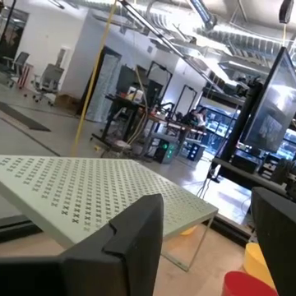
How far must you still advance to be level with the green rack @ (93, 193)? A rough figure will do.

About 19 centimetres.

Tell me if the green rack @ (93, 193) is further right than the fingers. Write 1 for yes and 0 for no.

0

